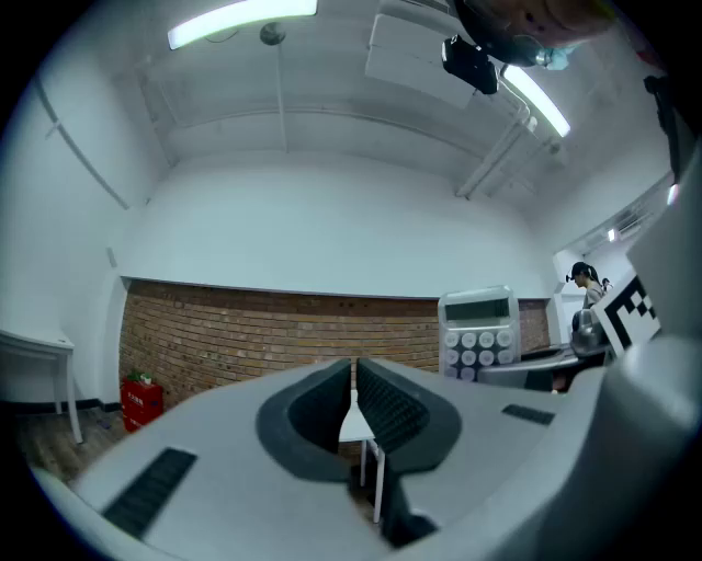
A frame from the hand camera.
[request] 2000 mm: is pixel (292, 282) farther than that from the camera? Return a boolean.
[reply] false
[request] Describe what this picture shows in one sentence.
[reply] A fisheye view from a gripper with dark fingers shows a white-walled room with a low brick section, a grey calculator-like object with round buttons, a red box-like item on the floor at the left, white tables, and a person in a dark cap at the right.
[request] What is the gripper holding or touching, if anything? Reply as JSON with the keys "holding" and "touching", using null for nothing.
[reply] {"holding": null, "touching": null}
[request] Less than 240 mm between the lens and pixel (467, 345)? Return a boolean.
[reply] true
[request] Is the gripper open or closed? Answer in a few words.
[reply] Partly open
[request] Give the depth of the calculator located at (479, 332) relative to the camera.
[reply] approx. 151 mm
